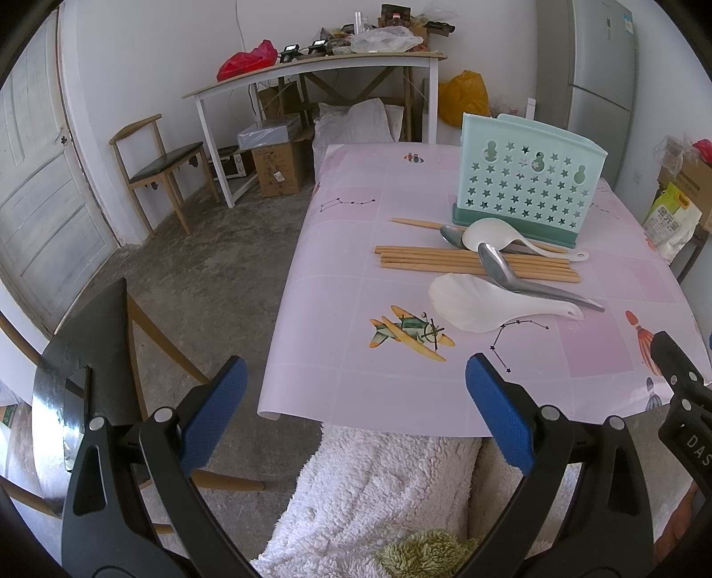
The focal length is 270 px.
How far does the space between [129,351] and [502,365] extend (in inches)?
18.13

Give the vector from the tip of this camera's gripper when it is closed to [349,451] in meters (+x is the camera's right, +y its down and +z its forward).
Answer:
(-0.005, 0.087, 0.041)

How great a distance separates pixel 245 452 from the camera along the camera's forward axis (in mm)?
573

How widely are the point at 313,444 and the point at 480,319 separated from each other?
56.8 centimetres

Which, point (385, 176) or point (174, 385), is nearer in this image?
point (385, 176)

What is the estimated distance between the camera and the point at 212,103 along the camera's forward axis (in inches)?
60.20

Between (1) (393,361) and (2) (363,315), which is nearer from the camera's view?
(1) (393,361)

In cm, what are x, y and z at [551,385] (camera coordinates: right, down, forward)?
(16.1, 8.5, 17.4)

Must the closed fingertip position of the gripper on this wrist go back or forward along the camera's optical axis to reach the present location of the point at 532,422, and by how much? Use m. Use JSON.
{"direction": "back", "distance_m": 0.071}

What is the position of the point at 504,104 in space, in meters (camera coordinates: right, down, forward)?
(1.169, -1.420, 1.593)

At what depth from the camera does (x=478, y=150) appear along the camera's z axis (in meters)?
0.256

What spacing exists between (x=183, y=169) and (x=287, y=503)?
6.449 feet

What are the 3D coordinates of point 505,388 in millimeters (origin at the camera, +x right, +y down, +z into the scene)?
(50, 35, 77)

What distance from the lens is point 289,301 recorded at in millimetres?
269

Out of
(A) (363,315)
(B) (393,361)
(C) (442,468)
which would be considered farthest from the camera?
(A) (363,315)

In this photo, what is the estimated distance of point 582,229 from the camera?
1.038ft

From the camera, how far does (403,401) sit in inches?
7.25

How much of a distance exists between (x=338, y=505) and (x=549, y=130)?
0.422 meters

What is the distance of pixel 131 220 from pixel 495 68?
9.019ft

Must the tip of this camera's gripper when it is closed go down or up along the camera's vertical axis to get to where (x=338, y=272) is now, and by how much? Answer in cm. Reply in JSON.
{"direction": "up", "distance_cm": 4.6}

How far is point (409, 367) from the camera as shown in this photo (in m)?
0.204

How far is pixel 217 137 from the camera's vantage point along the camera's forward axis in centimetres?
171.4

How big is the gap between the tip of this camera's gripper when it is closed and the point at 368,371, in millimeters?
82

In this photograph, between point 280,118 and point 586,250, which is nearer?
point 586,250

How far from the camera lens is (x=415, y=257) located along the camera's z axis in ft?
0.947

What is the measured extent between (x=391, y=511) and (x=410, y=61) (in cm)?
114.8

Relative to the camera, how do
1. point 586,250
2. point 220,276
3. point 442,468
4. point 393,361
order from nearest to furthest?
point 442,468, point 393,361, point 586,250, point 220,276
